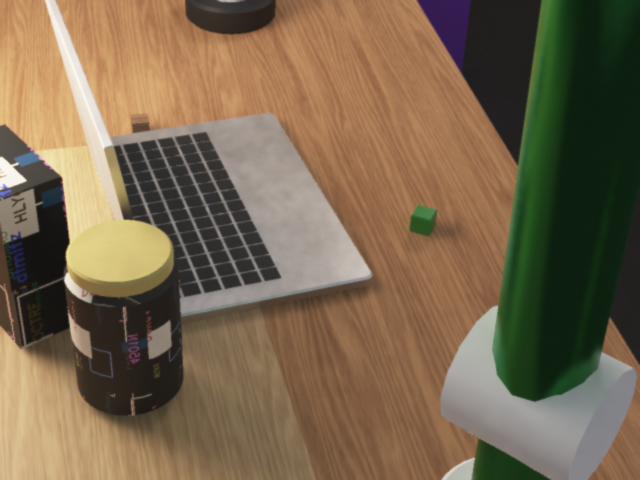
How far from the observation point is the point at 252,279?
3.463 ft

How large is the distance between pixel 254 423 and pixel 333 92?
544 mm

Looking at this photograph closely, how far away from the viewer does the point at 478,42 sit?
3052 millimetres

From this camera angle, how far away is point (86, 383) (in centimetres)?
91.7

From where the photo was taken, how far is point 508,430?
0.72 metres

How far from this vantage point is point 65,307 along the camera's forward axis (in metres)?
1.00

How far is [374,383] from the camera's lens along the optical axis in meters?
0.97

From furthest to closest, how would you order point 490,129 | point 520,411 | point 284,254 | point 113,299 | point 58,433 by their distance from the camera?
point 490,129 → point 284,254 → point 58,433 → point 113,299 → point 520,411

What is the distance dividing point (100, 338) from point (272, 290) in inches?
8.38

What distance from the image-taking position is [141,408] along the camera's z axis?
92.2cm

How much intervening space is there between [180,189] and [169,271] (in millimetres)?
302

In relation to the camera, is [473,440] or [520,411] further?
[473,440]

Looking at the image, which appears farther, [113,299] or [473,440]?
[473,440]

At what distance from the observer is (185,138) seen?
1.24 meters

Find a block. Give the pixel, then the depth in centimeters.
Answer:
[140,123], 125.6 centimeters

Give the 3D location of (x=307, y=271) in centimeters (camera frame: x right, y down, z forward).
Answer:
(-1.2, 2.9, 107.0)

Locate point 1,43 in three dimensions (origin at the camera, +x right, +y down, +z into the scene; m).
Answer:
(-0.396, -0.244, 1.427)

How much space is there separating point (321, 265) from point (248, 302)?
0.281ft
